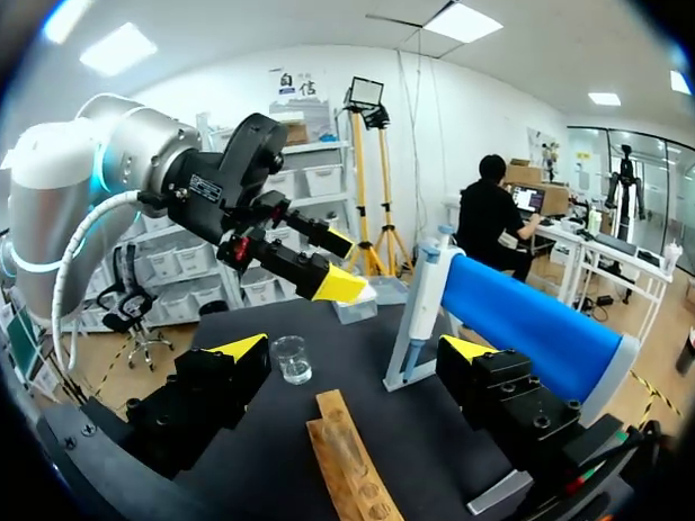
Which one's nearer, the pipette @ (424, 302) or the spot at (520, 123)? the pipette @ (424, 302)
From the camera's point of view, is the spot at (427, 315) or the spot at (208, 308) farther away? the spot at (208, 308)
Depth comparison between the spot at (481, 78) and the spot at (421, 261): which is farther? The spot at (481, 78).
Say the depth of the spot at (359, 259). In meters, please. Approximately 2.00 m.
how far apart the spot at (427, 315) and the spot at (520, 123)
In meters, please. Straight line: 4.28 m.
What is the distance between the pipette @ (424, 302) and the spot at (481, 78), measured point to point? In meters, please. About 3.79 m, straight-line.
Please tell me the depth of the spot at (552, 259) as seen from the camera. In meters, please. 2.24 m from the camera.
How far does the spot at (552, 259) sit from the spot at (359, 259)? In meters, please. roughly 2.58 m
